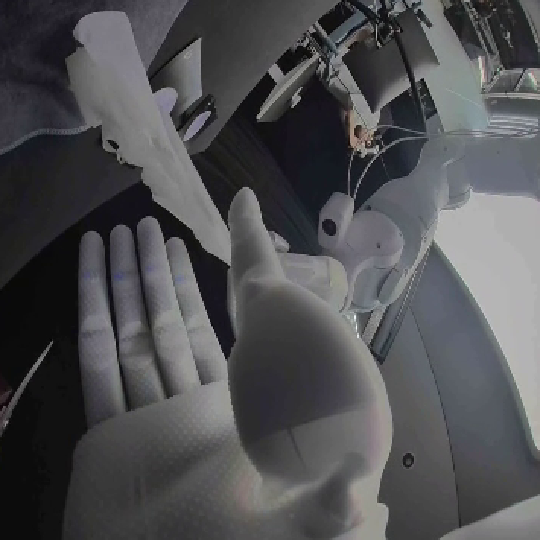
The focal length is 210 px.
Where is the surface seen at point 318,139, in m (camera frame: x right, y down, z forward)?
(0.618, -1.280, 2.315)

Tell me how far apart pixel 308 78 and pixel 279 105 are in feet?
1.09

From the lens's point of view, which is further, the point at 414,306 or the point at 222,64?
the point at 414,306

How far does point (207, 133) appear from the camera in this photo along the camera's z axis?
539 mm

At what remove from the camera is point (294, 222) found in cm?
209.5

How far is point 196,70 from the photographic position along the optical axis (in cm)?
24.8

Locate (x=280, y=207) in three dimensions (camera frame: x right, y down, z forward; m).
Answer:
(0.108, -0.484, 1.959)

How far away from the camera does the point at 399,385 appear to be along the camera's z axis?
1.24 meters

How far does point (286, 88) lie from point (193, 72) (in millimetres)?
1333

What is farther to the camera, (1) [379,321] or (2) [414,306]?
(2) [414,306]

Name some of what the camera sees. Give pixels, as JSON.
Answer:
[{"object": "strip", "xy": [133, 113]}]

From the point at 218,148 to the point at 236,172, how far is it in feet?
0.68

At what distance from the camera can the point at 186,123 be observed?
1.171 feet

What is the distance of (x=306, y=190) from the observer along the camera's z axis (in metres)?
2.57

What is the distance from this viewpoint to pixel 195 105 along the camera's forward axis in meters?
0.34

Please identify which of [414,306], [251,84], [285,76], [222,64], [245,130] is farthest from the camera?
[245,130]

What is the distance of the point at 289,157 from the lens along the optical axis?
2.40 metres

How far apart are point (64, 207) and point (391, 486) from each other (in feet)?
5.49
